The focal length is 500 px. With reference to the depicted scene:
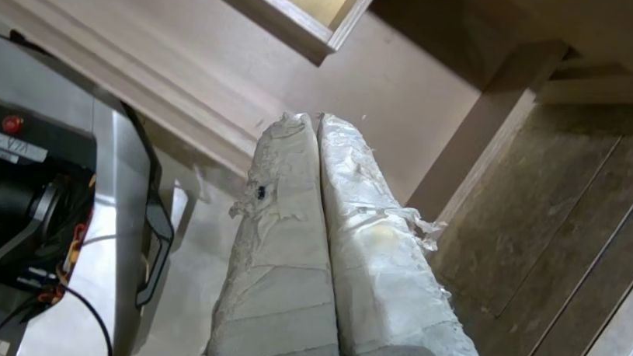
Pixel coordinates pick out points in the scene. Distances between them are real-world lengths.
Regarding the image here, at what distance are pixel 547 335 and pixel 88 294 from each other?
0.637 m

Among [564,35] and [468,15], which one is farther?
[468,15]

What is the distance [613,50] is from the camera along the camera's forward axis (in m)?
0.589

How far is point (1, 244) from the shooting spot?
76.0cm

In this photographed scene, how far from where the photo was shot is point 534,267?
0.671 m

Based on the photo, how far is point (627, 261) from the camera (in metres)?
0.566

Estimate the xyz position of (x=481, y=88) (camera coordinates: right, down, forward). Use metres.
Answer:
(0.256, -0.141, 0.799)

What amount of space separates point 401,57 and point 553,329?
41.9cm

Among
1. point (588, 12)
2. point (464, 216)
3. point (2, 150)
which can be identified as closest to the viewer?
point (588, 12)

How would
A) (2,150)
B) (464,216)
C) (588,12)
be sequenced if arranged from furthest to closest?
(464,216)
(2,150)
(588,12)

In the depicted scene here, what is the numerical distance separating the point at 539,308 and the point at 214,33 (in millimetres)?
561

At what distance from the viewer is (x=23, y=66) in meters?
0.690

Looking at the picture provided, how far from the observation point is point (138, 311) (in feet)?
2.640

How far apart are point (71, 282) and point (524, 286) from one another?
2.144ft

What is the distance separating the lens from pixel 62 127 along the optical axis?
713 mm

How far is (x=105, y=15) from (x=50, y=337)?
50.0cm

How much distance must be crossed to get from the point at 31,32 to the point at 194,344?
74.3 cm

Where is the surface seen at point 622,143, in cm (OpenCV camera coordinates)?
(39.2, -4.5, 67.1)

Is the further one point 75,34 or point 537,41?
point 537,41

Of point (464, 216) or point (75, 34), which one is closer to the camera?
point (75, 34)

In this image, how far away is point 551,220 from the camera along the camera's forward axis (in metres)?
0.698

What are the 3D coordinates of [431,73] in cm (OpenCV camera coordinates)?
(17.6, -16.2, 78.1)

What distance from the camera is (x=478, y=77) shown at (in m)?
0.795
